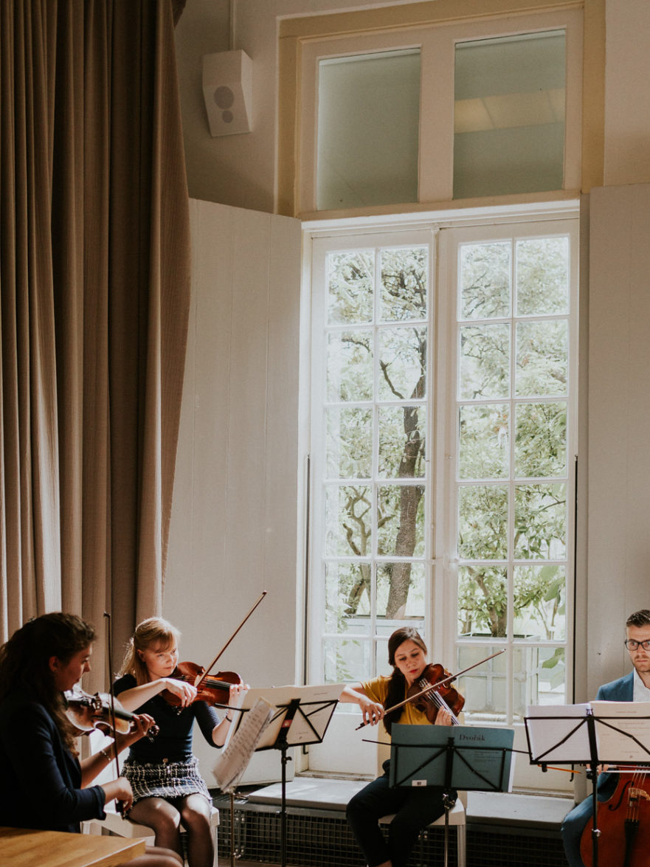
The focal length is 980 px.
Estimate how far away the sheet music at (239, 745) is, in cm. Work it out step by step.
Edges: (267, 701), (221, 790)
Actual size ≈ 28.1 cm
Size in the image = sqrt((267 - 221)^2 + (790 - 701)^2) = 100 px
Distance from the camera = focal length * actual size / size in the image = 980 * 28.1 / 100 = 275.4 cm
